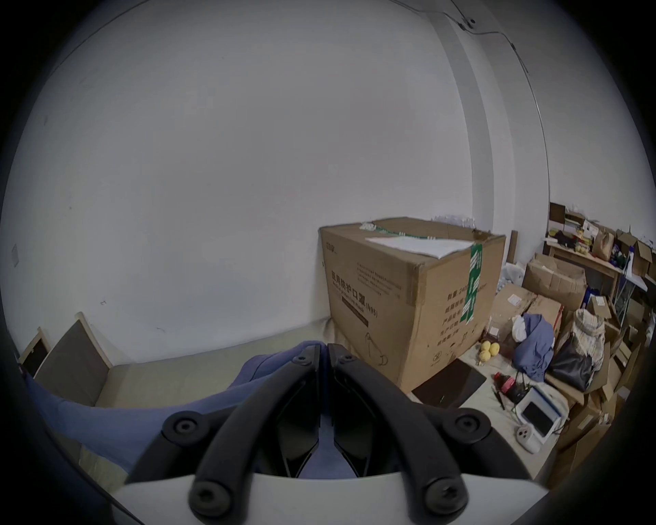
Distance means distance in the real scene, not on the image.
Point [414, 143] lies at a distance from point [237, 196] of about 1.020 m.
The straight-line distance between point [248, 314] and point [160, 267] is 0.491 m.
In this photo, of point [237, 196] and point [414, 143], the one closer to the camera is point [237, 196].
